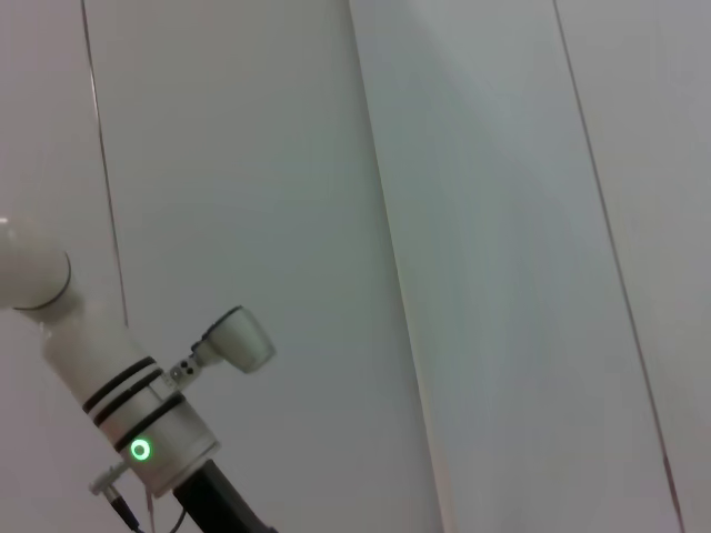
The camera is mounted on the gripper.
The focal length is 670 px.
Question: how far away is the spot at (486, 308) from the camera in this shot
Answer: 72.9cm

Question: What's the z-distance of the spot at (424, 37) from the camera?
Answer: 76.9cm

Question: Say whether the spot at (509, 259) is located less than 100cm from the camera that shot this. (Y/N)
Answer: Y

